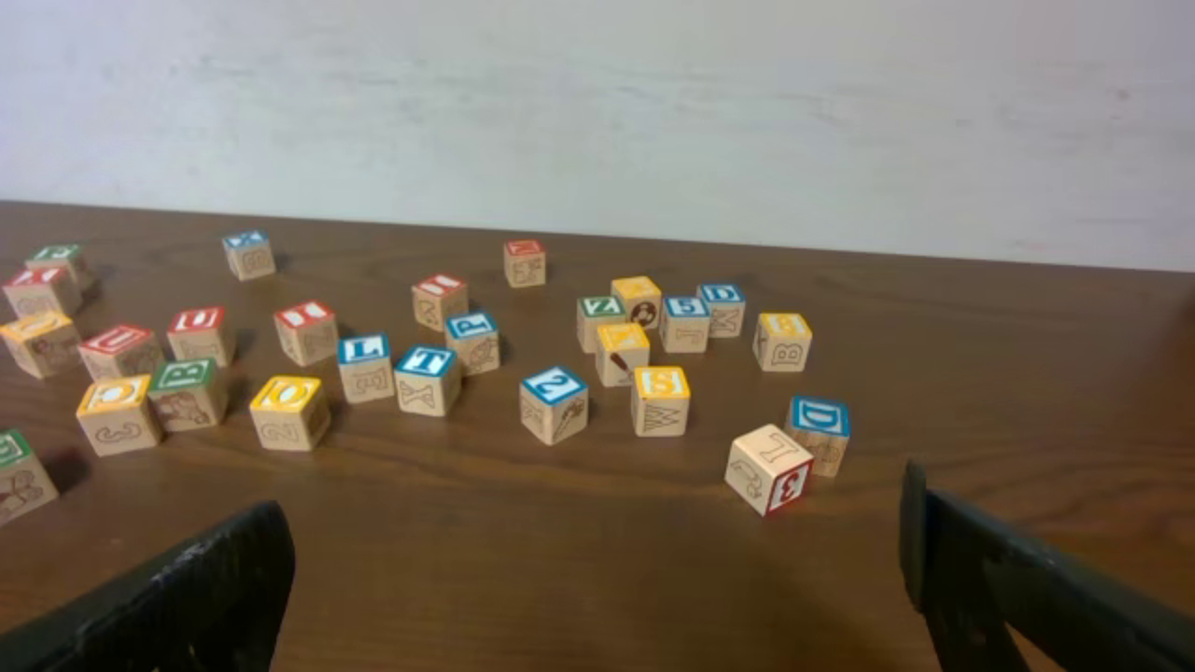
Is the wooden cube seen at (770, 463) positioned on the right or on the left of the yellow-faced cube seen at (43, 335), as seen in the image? Right.
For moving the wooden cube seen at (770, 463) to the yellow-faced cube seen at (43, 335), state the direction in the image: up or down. Up.
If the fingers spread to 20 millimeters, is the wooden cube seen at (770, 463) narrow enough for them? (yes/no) No.
